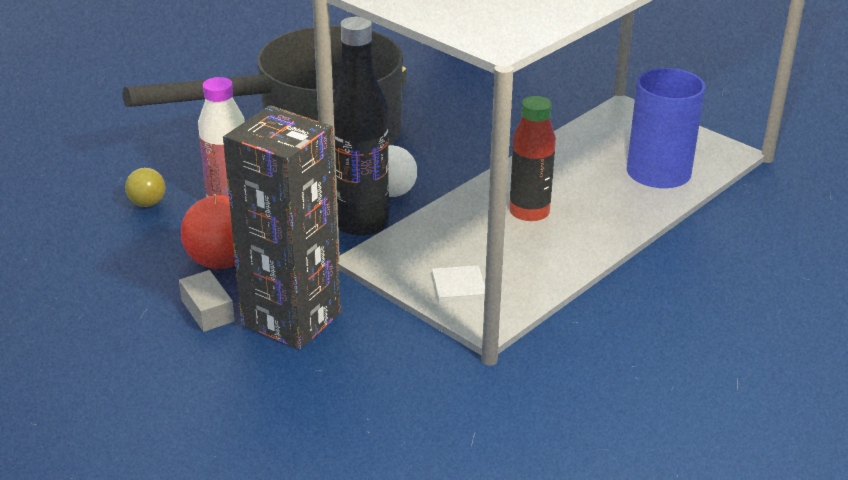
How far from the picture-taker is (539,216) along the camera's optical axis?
1.31m

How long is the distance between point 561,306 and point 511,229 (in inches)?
5.16

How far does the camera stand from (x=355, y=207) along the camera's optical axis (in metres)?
1.28

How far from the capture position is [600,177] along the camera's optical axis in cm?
138.5

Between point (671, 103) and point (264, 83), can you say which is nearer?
point (671, 103)

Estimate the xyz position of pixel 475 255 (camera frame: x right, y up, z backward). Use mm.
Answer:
(53, -16, -1260)

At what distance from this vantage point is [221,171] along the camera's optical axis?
130.6cm

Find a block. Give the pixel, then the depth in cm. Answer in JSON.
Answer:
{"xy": [206, 300], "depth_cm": 116.8}

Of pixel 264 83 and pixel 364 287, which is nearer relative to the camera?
pixel 364 287

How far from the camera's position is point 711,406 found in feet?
3.57

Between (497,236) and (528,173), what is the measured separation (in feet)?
0.80

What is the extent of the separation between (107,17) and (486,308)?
90.1 cm

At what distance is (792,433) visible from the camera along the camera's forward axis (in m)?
1.06

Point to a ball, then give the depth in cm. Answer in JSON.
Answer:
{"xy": [145, 187], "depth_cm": 131.6}

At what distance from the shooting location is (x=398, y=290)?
1211 mm

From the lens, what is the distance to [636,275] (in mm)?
1248

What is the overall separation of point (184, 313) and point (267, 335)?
91 millimetres

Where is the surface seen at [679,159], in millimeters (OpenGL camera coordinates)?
(281, 89, -1348)

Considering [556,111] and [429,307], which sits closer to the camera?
[429,307]
